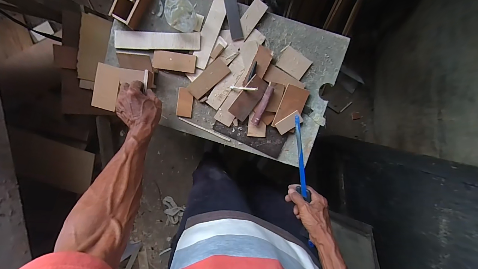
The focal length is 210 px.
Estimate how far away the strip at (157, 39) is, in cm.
52.7
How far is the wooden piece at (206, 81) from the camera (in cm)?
53.4
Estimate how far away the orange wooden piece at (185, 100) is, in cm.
55.2
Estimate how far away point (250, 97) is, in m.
0.522
